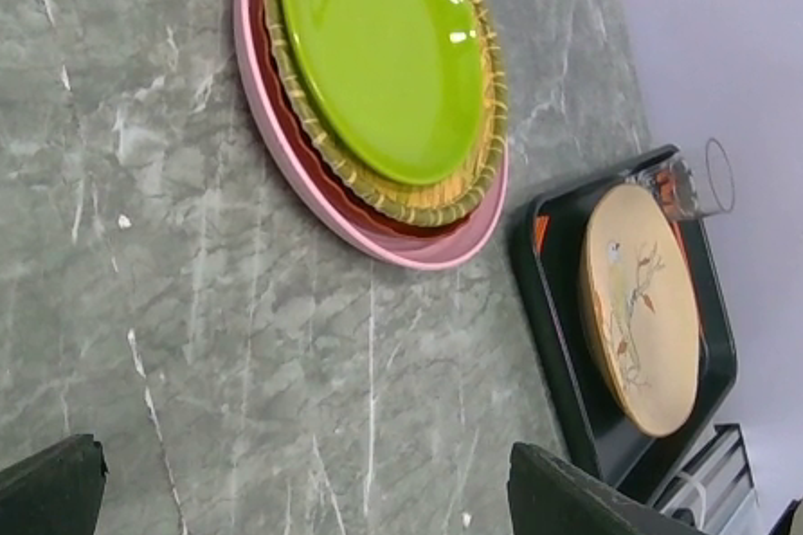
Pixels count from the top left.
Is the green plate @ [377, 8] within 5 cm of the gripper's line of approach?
yes
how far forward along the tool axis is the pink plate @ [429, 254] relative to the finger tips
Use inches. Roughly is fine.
8 in in the pointing direction.
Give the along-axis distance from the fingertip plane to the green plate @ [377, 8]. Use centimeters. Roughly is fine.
28 cm along the approach axis.
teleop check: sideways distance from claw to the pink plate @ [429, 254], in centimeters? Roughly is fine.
5 cm right to line up with the pink plate @ [429, 254].
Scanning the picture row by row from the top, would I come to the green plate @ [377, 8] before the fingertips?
Yes.
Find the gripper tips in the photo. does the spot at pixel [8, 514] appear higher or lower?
The spot at pixel [8, 514] is lower in the photo.
